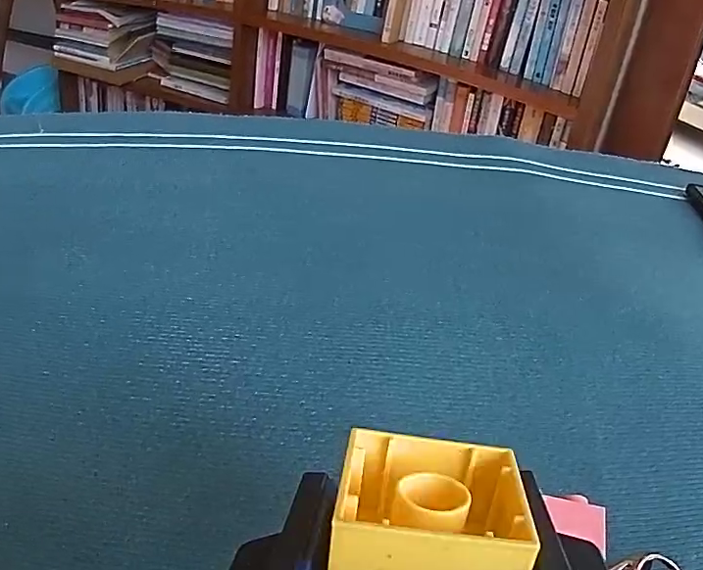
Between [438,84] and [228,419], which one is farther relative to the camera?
[438,84]

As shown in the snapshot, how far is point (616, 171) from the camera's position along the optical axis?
0.412 metres

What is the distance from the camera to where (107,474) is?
185mm

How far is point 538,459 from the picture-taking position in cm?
20.9

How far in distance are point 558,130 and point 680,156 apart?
7.006 ft

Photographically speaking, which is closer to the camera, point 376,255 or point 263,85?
point 376,255

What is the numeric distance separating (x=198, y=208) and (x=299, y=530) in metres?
0.246

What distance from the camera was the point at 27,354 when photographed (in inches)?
8.73

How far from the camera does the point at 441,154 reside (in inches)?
15.36

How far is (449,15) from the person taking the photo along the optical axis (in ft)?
3.587

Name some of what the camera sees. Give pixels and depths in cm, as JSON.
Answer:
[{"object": "teal-covered bench", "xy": [126, 368], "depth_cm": 22.2}]

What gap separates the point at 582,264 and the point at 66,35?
179.6 cm

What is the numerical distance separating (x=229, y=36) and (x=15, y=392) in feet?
4.306

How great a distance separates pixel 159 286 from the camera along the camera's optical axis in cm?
26.1

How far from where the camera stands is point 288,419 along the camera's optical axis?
0.213 metres

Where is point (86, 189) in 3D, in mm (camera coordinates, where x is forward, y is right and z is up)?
(316, -150, 56)

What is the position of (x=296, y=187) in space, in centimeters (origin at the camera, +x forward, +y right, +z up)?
(33.7, -3.1, 5.5)

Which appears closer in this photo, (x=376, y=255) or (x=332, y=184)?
(x=376, y=255)
